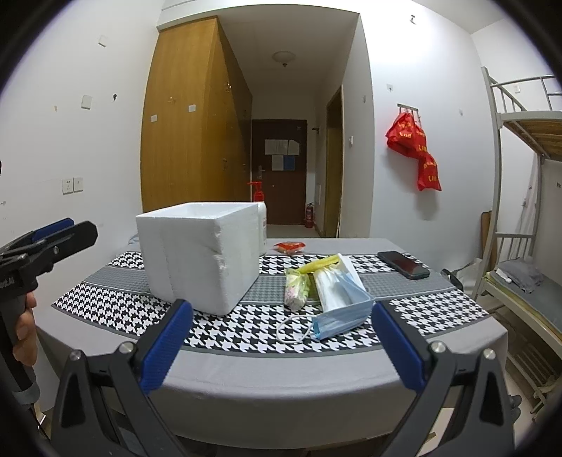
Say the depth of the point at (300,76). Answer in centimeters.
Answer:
263.3
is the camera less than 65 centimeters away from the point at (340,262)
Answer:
Yes
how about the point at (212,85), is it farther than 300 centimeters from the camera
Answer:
No
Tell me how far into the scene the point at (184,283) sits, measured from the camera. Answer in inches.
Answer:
12.7
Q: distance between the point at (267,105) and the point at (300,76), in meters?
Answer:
1.092
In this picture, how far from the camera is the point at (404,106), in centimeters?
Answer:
122.4
